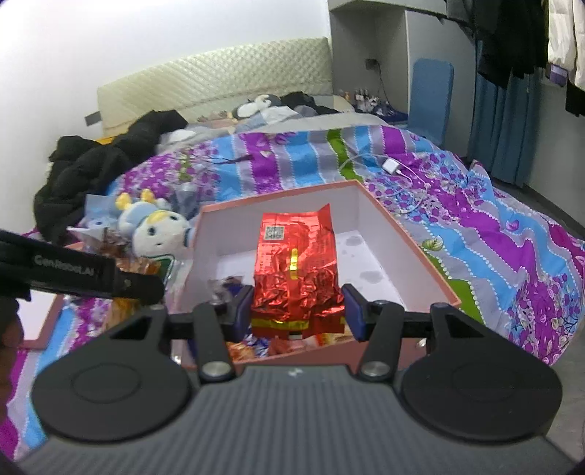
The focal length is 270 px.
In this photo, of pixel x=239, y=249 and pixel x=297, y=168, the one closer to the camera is pixel x=239, y=249.
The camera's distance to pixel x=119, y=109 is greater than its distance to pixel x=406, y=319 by 59.4 inches.
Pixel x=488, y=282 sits 14.5 inches from the camera.
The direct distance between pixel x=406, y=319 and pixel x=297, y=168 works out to 28.9 inches.
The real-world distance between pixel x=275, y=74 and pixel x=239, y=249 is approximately 66.3 inches.
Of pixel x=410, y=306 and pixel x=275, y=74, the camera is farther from pixel x=275, y=74.
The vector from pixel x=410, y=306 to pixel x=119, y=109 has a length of 86.7 inches.
